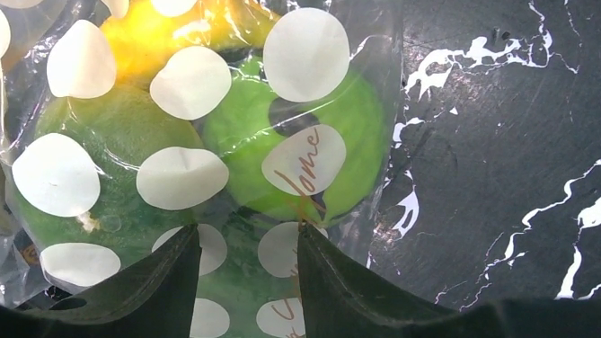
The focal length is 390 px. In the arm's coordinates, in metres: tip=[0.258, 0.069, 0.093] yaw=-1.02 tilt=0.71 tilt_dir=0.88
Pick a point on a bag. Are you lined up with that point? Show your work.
Bag: at (146, 97)
Where the gripper would land if it went straight down: (247, 230)
Offset right in the image: about -0.026 m
Offset up in the image: about 0.049 m
Image right, in the arm's axes = (cos(yaw), sin(yaw)) = (cos(-1.02), sin(-1.02)) = (0.523, -0.852)
Image up, in the arm's axes = (-sin(yaw), cos(yaw)) = (0.852, 0.523)
Move = offset right * image right + offset up * image up = -0.026 * (0.523, -0.852) + 0.049 * (0.852, 0.523) = (0.028, 0.048) m
Goal = tip + move = (0.258, 0.069) + (0.028, 0.048) = (0.286, 0.117) m
Length of the move = sqrt(0.028^2 + 0.048^2) = 0.056 m
Lined up (within 0.02 m)? 0.056 >= 0.02, so no
